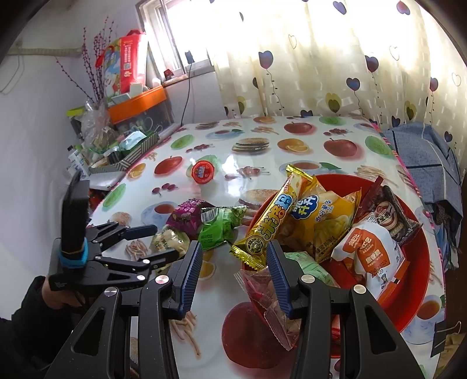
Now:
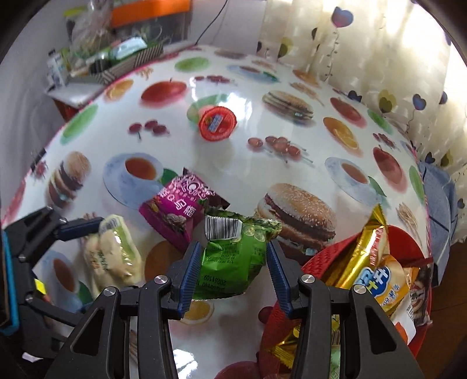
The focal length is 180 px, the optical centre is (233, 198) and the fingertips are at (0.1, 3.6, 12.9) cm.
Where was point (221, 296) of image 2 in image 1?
[212, 246]
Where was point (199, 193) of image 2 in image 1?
[196, 202]
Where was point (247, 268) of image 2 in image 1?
[221, 225]
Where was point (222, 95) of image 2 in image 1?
[206, 156]
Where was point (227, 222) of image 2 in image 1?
[211, 211]
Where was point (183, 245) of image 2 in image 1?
[191, 230]
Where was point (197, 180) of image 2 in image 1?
[195, 199]
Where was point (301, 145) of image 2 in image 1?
[260, 165]
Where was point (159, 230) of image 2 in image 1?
[179, 228]
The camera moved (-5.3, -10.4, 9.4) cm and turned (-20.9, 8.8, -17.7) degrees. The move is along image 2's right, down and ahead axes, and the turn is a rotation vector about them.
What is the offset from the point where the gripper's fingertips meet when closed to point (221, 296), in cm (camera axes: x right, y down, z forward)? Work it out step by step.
Same point in image 1: (212, 246)
Lens distortion: large, but it mostly cancels out here
Without the rotation = (212, 246) rotated by (20.9, -8.8, 17.7) degrees = (180, 167)
Parallax in y = 167 - 296 = -129 px
Pixels from centre = 167 - 198 = -31 px
Depth = (focal length * move down - pixels from centre * move ahead) / parallax = (180 * (-10.4) - (-31) * 9.4) / (-129) = (-1872 - (-291.4)) / (-129) = -1580.6 / (-129) = 12.3 cm
Right of the camera: about -0.9 cm
Down from the camera: about 7.6 cm
Offset = (right, down, depth) - fingertips = (-0.9, 7.6, 12.3) - (0.1, 3.6, 12.9) = (-1.0, 4.0, -0.6) cm
Between the fingers? no
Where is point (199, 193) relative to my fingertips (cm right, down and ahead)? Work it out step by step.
Same point in image 1: (196, 202)
Lens distortion: small
Without the rotation = (196, 202) rotated by (20.9, -8.8, 17.7) degrees = (174, 115)
Parallax in y = 115 - 193 = -78 px
Pixels from centre = 115 - 198 = -83 px
Depth = (focal length * move down - pixels from centre * move ahead) / parallax = (180 * (-10.4) - (-83) * 9.4) / (-78) = (-1872 - (-780.2)) / (-78) = -1091.8 / (-78) = 14.0 cm
Right of the camera = (x - centre x) * depth / focal length = (199 - 233) * 14.0 / 180 = -2.6 cm
Down from the camera = (y - centre y) * depth / focal length = (193 - 198) * 14.0 / 180 = -0.4 cm
Offset = (right, down, depth) - fingertips = (-2.6, -0.4, 14.0) - (0.1, 3.6, 12.9) = (-2.7, -4.0, 1.1) cm
Between the fingers? no
